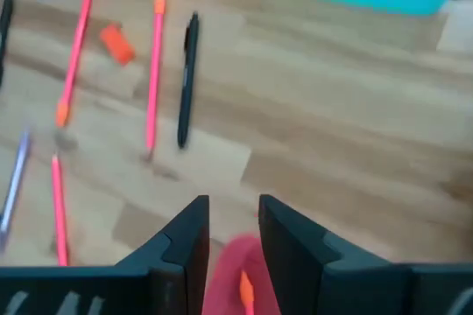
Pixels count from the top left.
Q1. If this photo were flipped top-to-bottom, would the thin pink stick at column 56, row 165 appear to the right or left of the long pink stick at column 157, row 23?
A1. left

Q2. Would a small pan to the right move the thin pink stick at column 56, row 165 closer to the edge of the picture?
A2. yes

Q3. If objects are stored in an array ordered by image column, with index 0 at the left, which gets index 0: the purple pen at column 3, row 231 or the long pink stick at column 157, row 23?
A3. the purple pen

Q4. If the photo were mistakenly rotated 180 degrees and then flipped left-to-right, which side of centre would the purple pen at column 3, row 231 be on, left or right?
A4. left

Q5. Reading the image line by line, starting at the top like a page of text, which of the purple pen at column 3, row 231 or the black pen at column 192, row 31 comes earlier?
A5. the black pen

